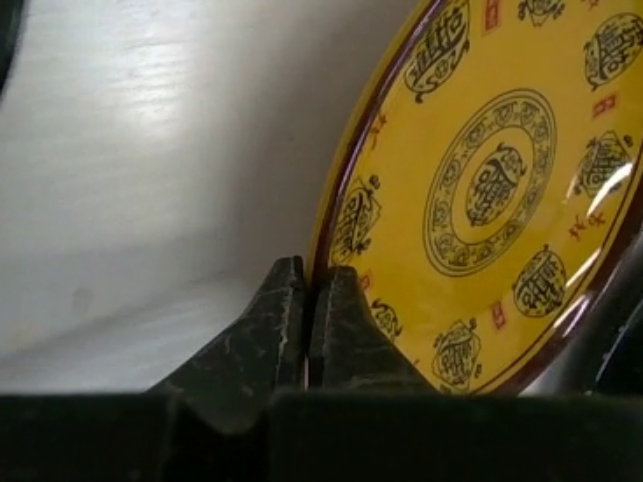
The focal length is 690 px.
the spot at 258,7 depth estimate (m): 0.141
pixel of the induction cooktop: induction cooktop not visible
